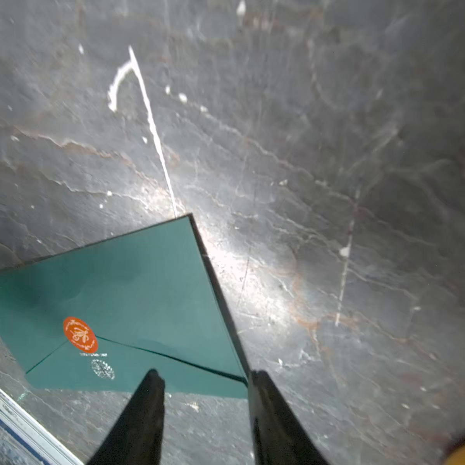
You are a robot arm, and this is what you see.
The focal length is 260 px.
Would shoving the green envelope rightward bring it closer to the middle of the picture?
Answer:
yes
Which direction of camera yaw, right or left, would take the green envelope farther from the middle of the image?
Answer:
right
